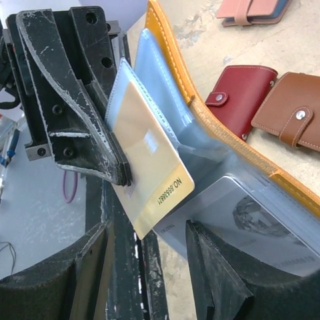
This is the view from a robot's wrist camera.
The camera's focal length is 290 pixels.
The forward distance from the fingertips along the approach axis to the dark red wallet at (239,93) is 23.7cm.
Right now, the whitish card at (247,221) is 5.2cm from the gripper tips.
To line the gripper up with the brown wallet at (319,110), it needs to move 16.6cm right.
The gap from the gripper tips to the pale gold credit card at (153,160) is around 4.3cm.
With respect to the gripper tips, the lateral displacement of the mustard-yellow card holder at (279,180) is 5.0cm right.
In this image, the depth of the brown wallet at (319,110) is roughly 27.9cm.
